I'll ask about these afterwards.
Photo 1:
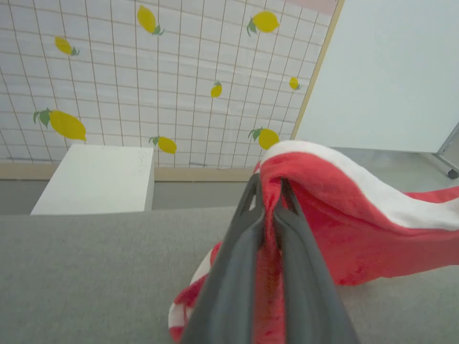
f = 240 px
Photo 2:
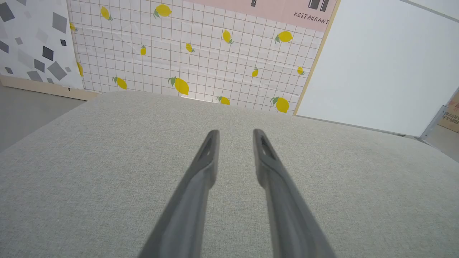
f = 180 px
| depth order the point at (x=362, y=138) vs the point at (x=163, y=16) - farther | The point at (x=163, y=16). |
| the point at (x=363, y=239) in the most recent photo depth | 21.2 cm. |
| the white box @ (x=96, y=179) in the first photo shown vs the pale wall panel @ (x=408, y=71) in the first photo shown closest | The white box. |
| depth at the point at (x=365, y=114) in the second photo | 118.9 cm. |
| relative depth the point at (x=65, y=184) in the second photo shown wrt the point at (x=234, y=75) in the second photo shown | -72.7 cm. |
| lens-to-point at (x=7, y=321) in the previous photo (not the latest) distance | 18.6 cm. |
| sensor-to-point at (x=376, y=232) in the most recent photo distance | 22.2 cm. |
